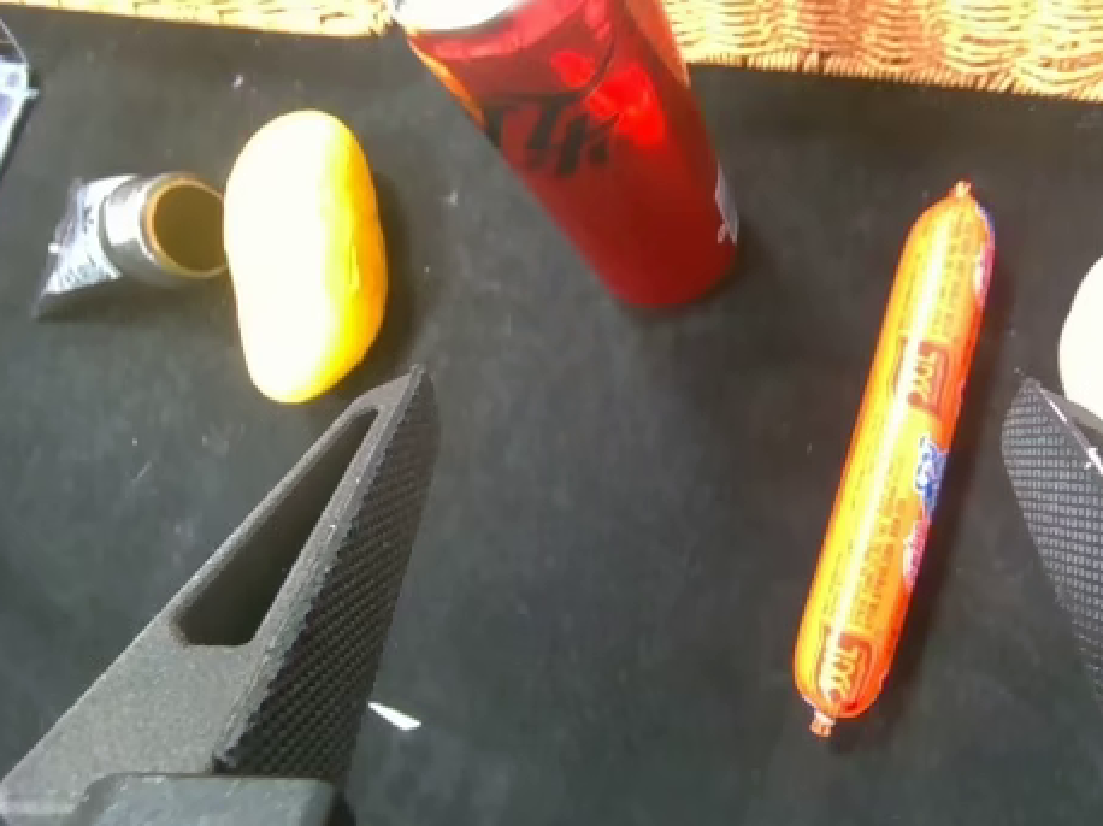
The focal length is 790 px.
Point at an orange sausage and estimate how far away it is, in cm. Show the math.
Pixel: (894, 468)
Edge pixels: (821, 736), (970, 192)
Apparent size = √((970 - 821)² + (736 - 192)²) = 564 px
Actual size ≈ 17.2 cm
Distance from the camera = focal length × actual size / apparent size = 790 × 17.2 / 564 = 24.1 cm
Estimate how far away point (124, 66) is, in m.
0.415
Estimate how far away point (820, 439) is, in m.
0.260
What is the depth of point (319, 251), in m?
0.293
